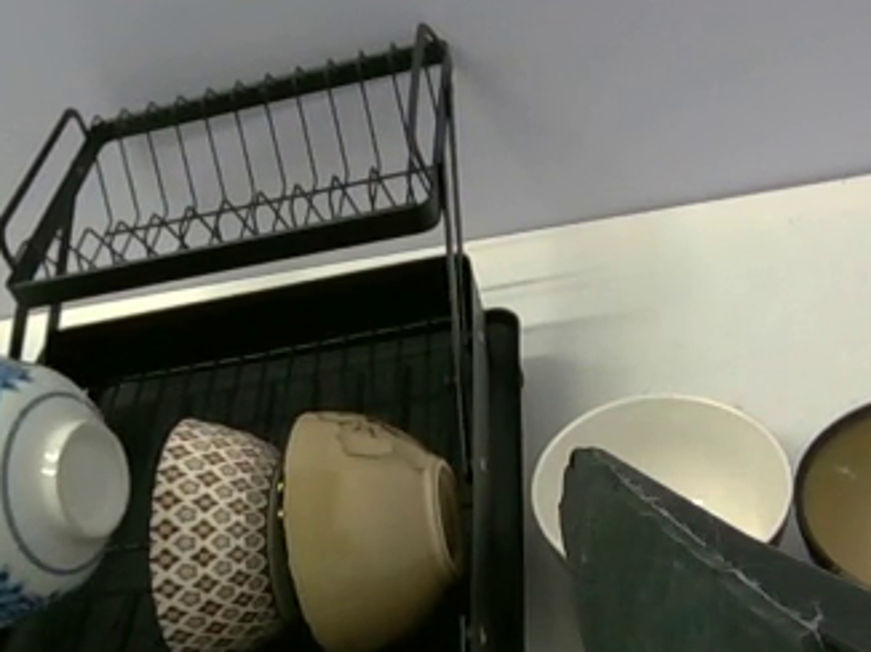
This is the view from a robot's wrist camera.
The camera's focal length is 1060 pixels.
Query: In a vertically flipped version of this photo, is the white bowl at pixel (46, 463) on the left or right?
a: right
b: left
Result: b
Query: Sliding the camera sideways to get the white bowl at pixel (46, 463) out of the shot quickest, which way should it move, left or right?
a: right
b: left
Result: a
